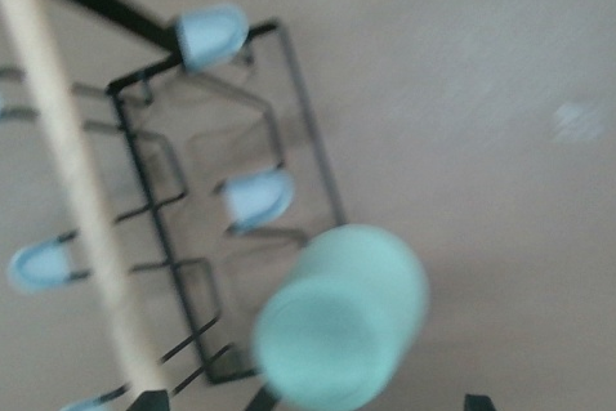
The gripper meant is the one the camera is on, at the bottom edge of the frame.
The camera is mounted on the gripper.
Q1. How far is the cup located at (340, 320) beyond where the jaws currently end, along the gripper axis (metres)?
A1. 0.040 metres

